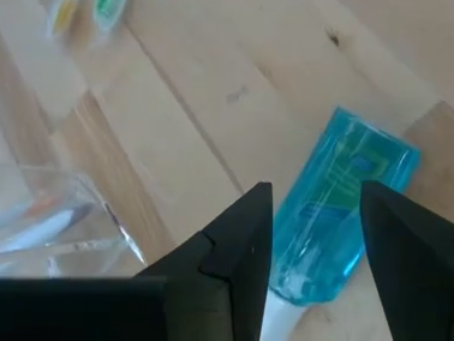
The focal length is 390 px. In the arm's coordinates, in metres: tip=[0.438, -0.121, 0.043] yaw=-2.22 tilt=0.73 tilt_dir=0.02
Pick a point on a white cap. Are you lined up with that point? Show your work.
White cap: pixel (284, 315)
Where the gripper would land, going straight down: (374, 199)
Error right in the image ≈ -0.030 m
Error up in the image ≈ -0.043 m
Image right, in the arm's axes = (cos(yaw), sin(yaw)) = (cos(-2.22), sin(-2.22)) = (-0.605, -0.797)
Image up, in the arm's axes = (-sin(yaw), cos(yaw)) = (0.797, -0.605)
Move = error right × image right + error up × image up = -0.030 × (-0.605, -0.797) + (-0.043) × (0.797, -0.605) = (-0.016, 0.050) m
Goal = tip + move = (0.438, -0.121) + (-0.016, 0.050) = (0.422, -0.071) m
Length of the move = √((-0.016)² + 0.050²) = 0.052 m
Lined up (within 0.02 m)? 0.052 ≥ 0.02, so no
